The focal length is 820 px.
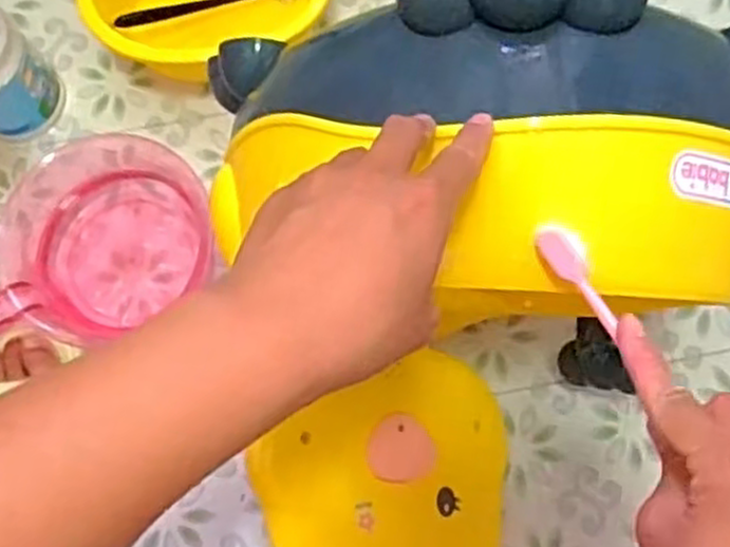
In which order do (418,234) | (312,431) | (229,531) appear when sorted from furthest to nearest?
1. (229,531)
2. (312,431)
3. (418,234)

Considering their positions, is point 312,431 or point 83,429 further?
point 312,431

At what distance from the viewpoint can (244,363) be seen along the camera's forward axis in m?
0.245

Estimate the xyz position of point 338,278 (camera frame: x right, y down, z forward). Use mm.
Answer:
(-8, 2, 269)

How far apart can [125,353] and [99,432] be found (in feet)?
0.080

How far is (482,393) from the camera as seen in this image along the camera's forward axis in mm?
677

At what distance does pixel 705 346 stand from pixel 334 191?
538 mm

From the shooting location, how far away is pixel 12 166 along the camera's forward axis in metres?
0.753

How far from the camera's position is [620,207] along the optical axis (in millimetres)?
386

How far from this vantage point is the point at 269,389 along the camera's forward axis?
0.813ft

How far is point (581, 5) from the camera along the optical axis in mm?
374

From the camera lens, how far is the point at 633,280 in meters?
0.397

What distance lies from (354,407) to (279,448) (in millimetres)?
63

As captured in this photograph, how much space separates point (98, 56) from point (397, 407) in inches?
17.65

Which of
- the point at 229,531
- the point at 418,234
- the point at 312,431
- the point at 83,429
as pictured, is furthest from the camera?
the point at 229,531

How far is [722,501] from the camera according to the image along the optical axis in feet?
0.937

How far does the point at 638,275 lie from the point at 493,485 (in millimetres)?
308

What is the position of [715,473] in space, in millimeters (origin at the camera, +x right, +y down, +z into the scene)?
(126, 72, 291)

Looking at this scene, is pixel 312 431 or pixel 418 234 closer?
pixel 418 234

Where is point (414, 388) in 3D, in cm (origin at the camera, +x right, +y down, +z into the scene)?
(3.9, 8.8, 63.0)

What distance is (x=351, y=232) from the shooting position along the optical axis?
0.920 ft

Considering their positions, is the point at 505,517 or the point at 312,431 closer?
the point at 312,431
